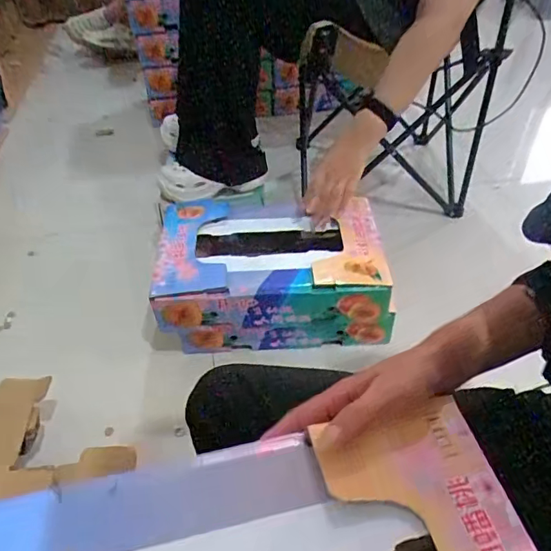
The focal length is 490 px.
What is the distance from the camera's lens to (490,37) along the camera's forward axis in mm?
893

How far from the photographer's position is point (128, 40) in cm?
171.8

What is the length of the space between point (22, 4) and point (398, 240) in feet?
6.552

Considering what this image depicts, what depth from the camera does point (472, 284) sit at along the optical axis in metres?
1.467

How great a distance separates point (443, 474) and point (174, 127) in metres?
1.184

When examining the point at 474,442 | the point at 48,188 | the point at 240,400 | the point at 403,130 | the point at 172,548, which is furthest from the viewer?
the point at 48,188

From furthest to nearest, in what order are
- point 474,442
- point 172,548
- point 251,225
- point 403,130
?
point 403,130 → point 251,225 → point 474,442 → point 172,548

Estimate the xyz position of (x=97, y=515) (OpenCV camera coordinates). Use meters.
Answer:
(-0.120, 0.162, 0.329)

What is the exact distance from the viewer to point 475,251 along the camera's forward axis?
1430 mm

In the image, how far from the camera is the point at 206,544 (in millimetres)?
318

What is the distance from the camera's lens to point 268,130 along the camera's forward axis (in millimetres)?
1426

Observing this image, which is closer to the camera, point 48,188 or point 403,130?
point 403,130

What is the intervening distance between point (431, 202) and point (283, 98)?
0.524m

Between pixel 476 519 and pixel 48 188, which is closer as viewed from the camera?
pixel 476 519

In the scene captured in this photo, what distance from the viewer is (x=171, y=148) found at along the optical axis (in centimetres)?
141.8

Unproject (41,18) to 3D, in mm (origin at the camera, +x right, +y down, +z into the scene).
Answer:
(-995, -1093, 2076)

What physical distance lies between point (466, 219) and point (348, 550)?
3.910 ft

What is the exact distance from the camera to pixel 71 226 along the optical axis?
3.953 ft

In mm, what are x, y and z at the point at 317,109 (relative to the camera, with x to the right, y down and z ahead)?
(123, -491, 1443)

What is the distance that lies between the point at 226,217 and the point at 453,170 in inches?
23.97

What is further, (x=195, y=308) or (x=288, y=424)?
(x=195, y=308)

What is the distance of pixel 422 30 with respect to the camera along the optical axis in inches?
30.99

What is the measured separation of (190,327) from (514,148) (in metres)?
1.002
